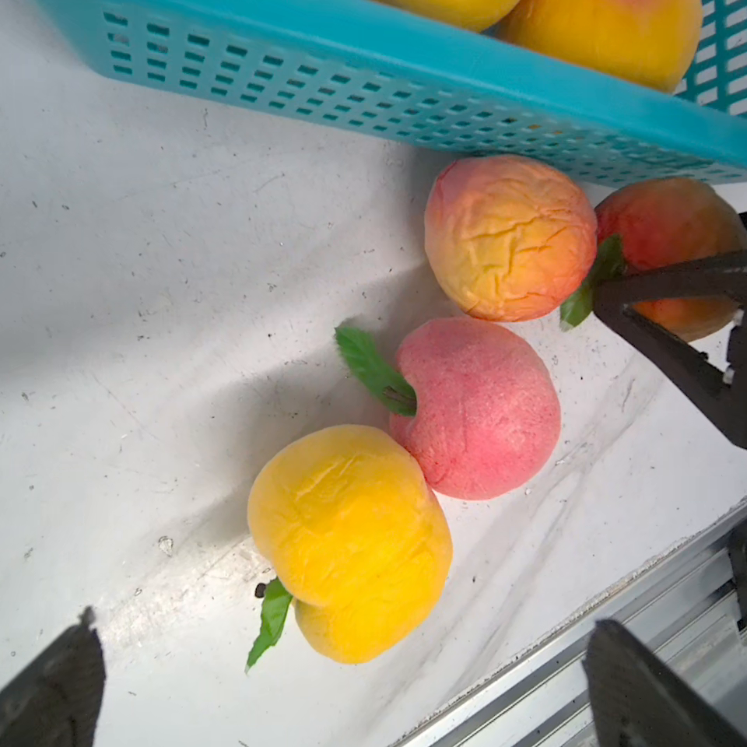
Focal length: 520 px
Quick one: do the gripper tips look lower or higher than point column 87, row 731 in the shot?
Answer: higher
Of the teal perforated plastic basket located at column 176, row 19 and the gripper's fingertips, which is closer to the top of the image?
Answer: the teal perforated plastic basket located at column 176, row 19
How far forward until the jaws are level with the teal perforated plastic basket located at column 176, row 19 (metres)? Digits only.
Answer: 0.075
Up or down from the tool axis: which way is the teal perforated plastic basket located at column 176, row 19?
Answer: up
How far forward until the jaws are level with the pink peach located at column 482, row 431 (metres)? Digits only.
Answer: 0.099
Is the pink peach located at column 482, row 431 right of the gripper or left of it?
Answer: right
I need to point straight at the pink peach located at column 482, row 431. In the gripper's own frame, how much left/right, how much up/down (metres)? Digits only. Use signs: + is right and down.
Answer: 0.058, 0.027
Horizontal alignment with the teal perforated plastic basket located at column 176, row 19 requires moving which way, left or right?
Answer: left
